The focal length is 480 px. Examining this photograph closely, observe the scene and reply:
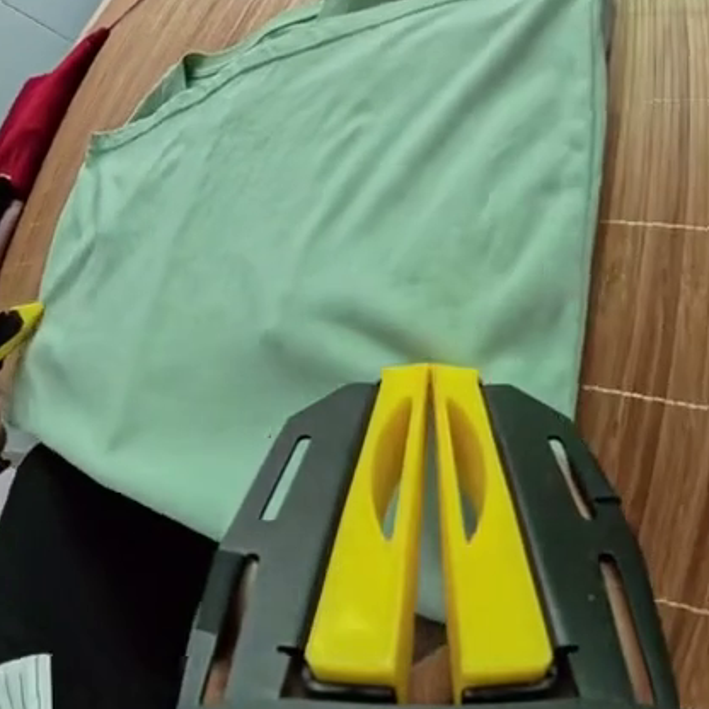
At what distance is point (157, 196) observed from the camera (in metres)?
0.42

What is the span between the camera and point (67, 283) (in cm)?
49.9

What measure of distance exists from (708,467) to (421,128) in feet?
0.72

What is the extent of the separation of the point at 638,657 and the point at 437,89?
0.28 m

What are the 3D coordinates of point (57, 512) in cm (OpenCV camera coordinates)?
(-33.1, 16.0, 45.7)

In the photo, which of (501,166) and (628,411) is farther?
(501,166)

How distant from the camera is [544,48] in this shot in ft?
0.69

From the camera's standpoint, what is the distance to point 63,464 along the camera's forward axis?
1.621 ft

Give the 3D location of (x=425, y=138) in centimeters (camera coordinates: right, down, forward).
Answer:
(3.5, -11.7, 24.4)

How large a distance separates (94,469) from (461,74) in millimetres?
379

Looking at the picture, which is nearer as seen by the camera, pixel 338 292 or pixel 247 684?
pixel 247 684

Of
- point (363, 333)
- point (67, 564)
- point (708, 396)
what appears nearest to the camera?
point (708, 396)

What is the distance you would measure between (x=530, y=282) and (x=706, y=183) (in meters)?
0.09

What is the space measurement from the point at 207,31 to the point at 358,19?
31.6 cm

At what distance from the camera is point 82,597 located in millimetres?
403

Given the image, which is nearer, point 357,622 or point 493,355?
point 357,622

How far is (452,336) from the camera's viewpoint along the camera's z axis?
200 millimetres

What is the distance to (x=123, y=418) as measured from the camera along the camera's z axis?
0.35 metres

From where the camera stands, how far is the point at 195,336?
31.4 centimetres

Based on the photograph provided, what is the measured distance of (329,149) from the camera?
0.29 meters

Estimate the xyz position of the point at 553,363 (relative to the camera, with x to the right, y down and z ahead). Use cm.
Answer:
(7.6, 0.3, 17.3)

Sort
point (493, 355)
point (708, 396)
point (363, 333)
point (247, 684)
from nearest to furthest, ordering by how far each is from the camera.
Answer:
point (247, 684) < point (708, 396) < point (493, 355) < point (363, 333)

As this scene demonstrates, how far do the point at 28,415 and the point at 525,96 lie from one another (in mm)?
579
